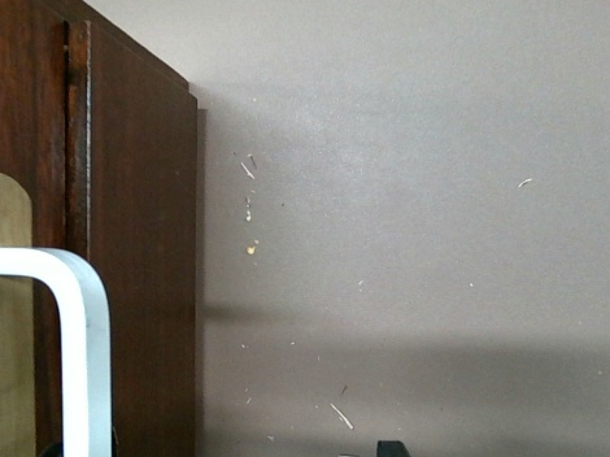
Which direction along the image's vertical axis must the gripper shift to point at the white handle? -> up
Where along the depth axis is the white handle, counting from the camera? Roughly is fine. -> 5 inches
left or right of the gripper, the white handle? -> left
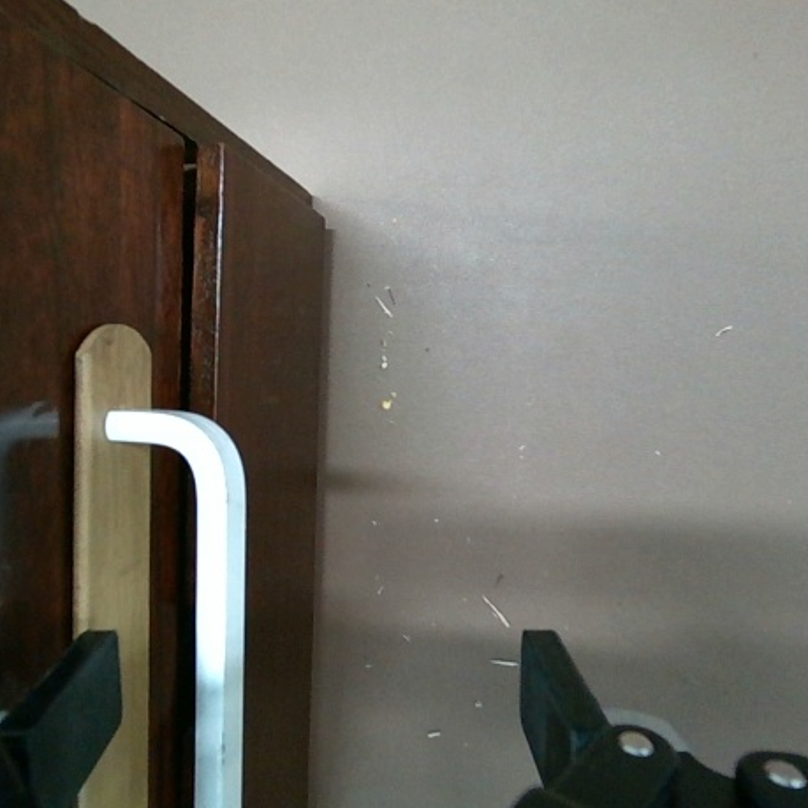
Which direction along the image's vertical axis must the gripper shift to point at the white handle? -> up
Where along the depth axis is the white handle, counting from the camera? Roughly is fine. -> 6 inches
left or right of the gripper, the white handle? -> left
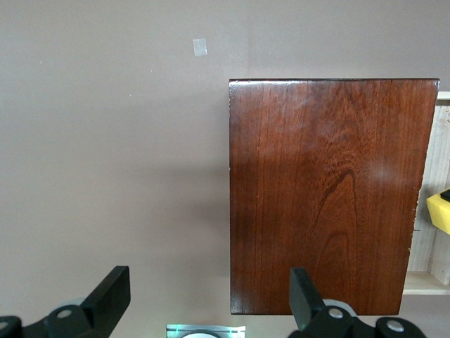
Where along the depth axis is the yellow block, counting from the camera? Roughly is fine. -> 16 inches
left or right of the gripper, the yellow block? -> right
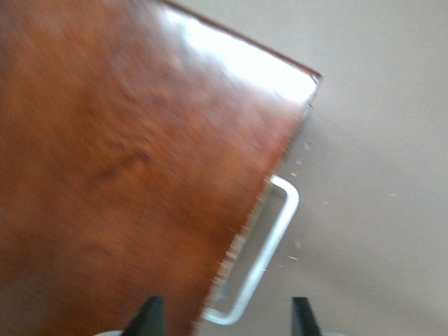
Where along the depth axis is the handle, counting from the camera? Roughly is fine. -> 20 inches
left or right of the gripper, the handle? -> left
